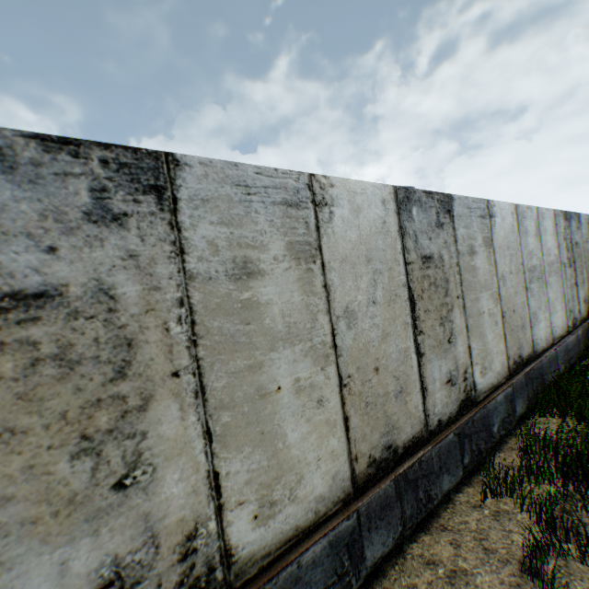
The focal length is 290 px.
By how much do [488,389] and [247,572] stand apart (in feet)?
13.1

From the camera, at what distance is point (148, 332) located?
1.78m

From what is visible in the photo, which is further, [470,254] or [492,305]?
[492,305]

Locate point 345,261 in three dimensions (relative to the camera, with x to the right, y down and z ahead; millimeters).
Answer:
(483, -309, 2787)

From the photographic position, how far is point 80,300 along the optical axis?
1.59 m

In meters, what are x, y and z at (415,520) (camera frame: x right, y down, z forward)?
(1.27, 2.38, 3.10)

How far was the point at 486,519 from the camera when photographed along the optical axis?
3248 mm

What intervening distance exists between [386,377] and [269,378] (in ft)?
4.64

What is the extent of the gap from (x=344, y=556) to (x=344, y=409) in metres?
1.20

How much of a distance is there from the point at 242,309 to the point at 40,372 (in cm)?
115

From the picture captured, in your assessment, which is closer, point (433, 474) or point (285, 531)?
point (285, 531)

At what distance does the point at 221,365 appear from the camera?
6.64 ft

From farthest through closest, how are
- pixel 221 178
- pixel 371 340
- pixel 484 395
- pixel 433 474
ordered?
pixel 484 395 → pixel 433 474 → pixel 371 340 → pixel 221 178

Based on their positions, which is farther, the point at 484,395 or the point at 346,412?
the point at 484,395

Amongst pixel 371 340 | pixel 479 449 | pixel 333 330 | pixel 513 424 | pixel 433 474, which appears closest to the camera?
pixel 333 330

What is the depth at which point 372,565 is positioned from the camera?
106 inches

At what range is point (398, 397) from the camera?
312 centimetres

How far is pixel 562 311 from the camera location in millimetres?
6820

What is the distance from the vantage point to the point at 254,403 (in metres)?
2.15

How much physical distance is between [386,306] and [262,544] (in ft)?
7.48

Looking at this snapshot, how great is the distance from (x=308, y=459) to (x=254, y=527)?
59 cm

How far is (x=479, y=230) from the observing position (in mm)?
4508

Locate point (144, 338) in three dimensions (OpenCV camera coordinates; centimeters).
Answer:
(-90, 26, 176)
